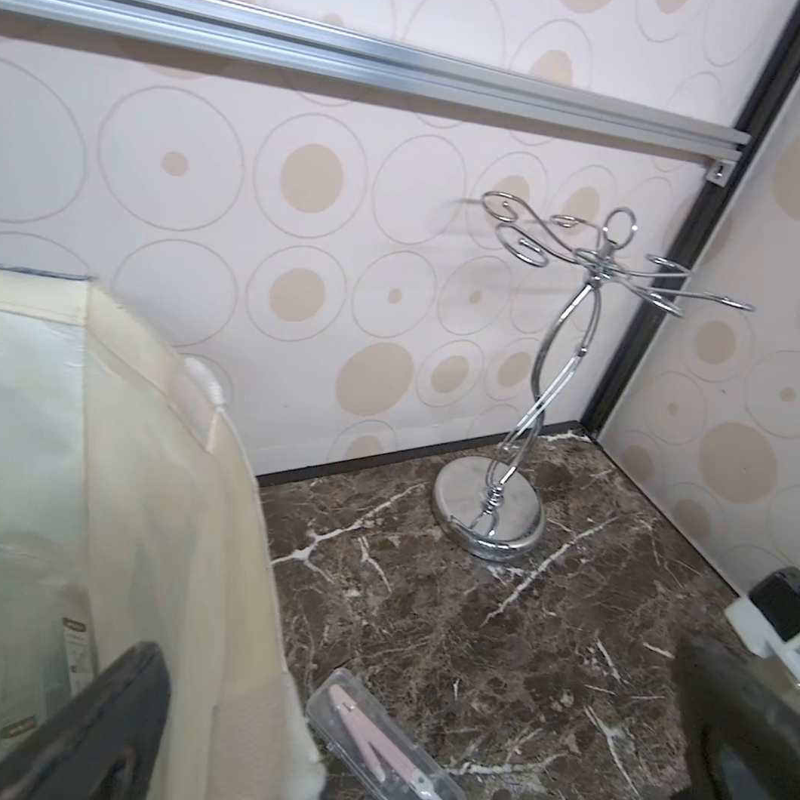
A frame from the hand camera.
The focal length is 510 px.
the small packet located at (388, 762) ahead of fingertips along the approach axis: 163 millimetres
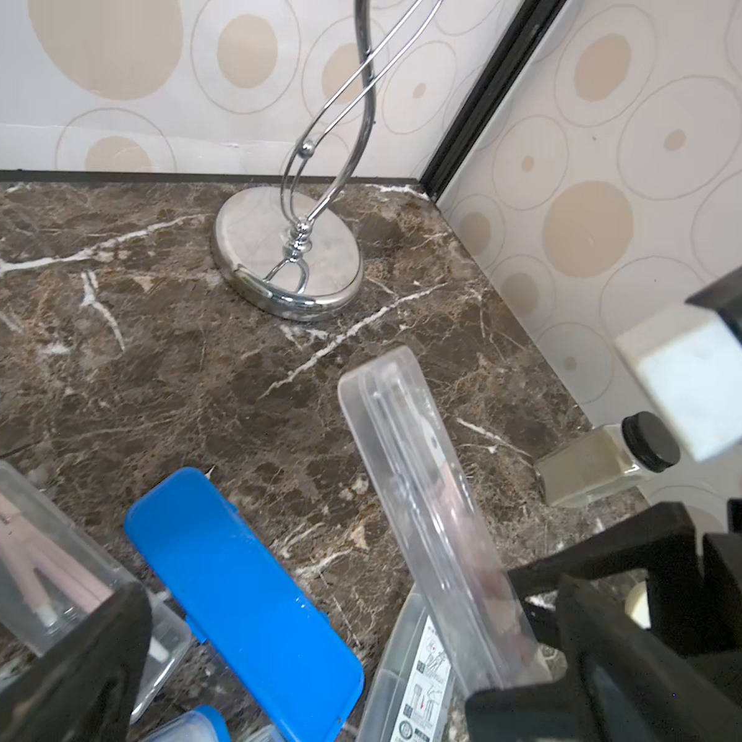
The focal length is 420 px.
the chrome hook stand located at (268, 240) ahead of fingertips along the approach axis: 317 millimetres
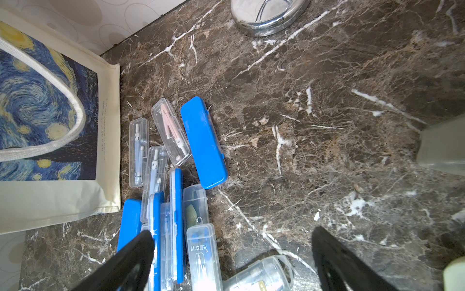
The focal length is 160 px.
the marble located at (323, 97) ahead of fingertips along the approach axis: 176 millimetres
